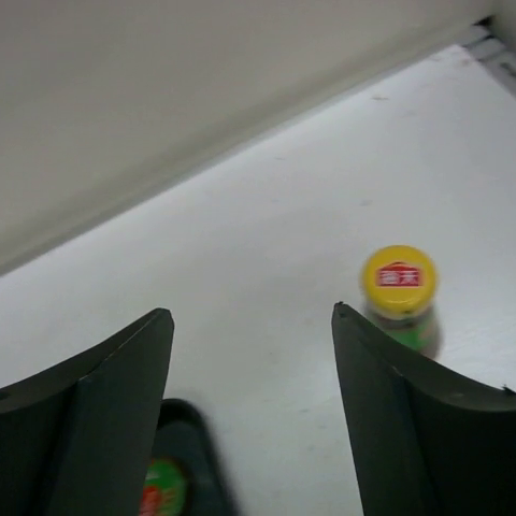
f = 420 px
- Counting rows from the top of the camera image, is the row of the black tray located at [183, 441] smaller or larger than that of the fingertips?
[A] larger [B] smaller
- A
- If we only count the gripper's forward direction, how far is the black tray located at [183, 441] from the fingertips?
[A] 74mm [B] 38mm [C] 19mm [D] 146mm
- B
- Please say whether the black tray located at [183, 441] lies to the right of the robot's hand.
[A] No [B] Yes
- A
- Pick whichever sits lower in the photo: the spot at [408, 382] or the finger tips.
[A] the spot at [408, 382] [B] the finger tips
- A
